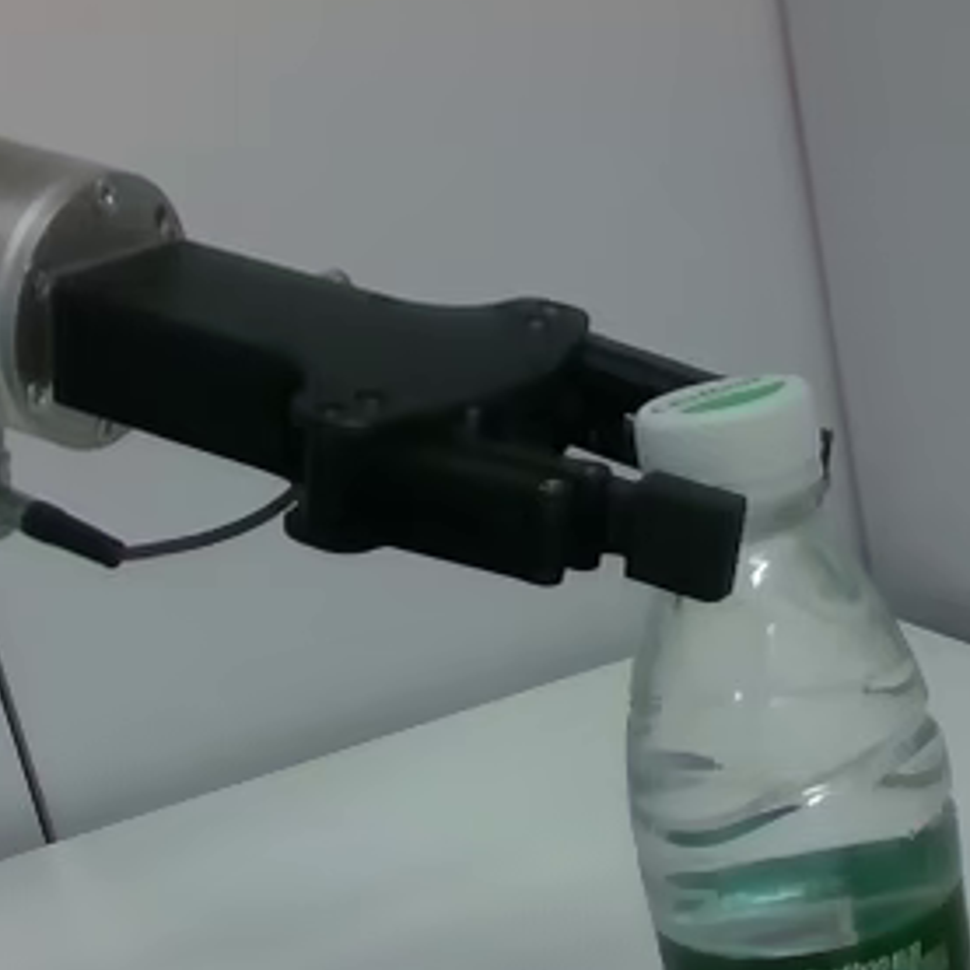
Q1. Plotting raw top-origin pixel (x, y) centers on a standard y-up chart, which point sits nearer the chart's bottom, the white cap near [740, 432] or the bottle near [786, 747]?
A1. the white cap

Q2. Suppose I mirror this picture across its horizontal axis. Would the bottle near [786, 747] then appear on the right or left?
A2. right

